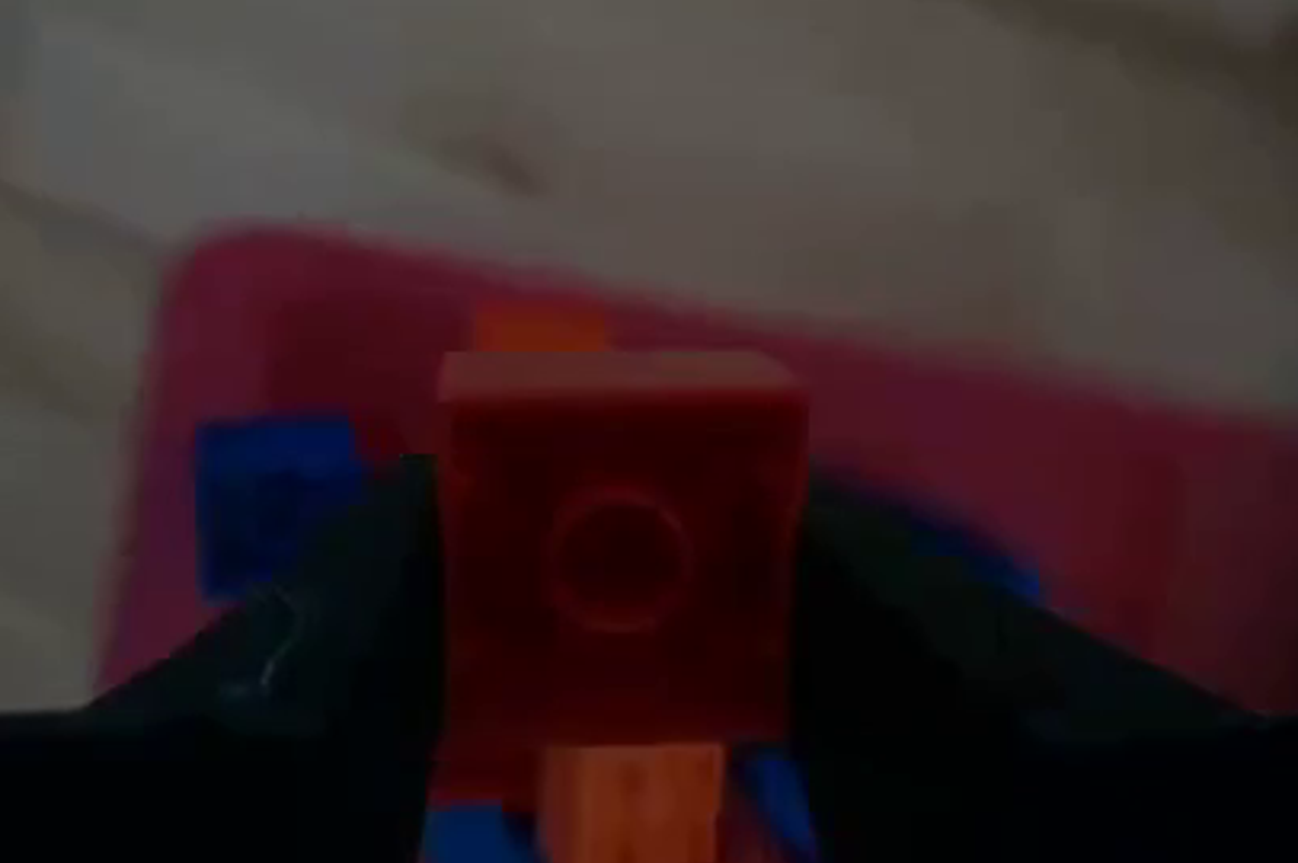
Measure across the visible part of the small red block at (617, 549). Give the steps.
Physical size ~ 2.8 cm
Endpoints: (445, 549), (791, 549)
Apparent size = 791 - 445 = 346 px
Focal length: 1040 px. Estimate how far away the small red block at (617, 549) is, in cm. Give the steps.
Depth = focal length * physical size / apparent size = 1040 * 2.8 / 346 = 8.4 cm
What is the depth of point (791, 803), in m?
0.215
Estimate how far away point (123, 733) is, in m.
0.035
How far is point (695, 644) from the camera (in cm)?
8.5
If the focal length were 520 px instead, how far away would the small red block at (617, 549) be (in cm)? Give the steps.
Depth = focal length * physical size / apparent size = 520 * 2.8 / 346 = 4.2 cm
